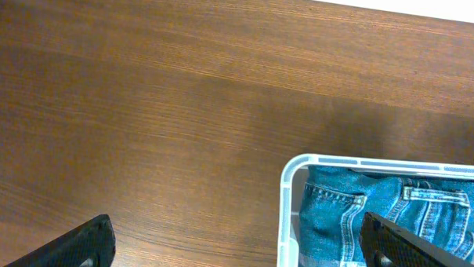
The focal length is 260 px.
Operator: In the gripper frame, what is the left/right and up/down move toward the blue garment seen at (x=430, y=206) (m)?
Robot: 0.204 meters to the right, 0.110 meters down
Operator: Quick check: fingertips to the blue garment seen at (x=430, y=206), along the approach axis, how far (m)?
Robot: 0.137 meters
